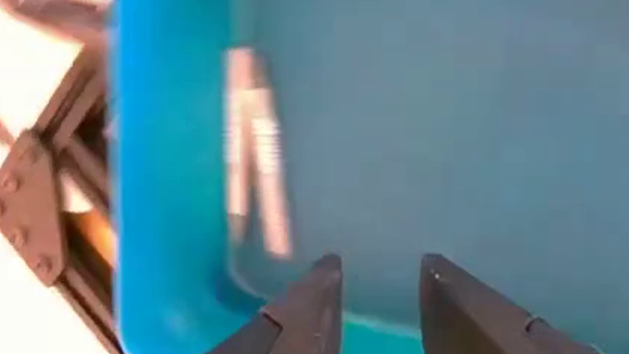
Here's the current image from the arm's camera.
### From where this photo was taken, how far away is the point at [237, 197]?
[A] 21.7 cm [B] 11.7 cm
A

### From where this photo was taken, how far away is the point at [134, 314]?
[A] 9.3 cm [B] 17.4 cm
B

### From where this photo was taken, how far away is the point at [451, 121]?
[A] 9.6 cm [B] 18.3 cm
B

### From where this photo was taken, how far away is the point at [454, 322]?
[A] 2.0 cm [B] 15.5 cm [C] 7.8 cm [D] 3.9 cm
C

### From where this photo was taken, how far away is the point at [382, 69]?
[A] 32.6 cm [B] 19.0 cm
B

